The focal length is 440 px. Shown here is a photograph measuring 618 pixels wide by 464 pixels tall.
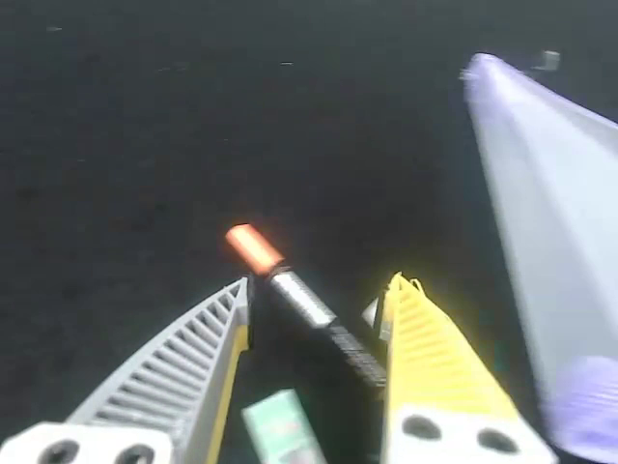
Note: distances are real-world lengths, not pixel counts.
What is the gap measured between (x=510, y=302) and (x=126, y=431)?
19.0 cm

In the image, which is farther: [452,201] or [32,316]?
[452,201]

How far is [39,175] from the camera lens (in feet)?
0.744

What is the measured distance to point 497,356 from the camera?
7.66 inches

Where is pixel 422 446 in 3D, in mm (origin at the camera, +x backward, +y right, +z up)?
(-70, 20, -35)

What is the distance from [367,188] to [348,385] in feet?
0.353

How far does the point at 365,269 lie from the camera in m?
0.215

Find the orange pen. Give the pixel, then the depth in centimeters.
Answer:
(300, 295), 19.7 centimeters

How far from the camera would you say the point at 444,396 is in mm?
84

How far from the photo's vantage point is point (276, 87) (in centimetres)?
28.4

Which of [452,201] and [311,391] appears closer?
[311,391]

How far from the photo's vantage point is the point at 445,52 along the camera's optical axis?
0.323m

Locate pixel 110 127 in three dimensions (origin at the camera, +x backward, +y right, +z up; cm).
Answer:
(-25.0, -10.7, 5.6)

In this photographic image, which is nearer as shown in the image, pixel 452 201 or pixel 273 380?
pixel 273 380

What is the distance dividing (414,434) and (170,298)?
0.472 feet

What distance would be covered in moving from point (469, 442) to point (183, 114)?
23.7 cm

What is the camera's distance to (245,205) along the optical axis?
0.229m

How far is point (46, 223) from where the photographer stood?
0.211m
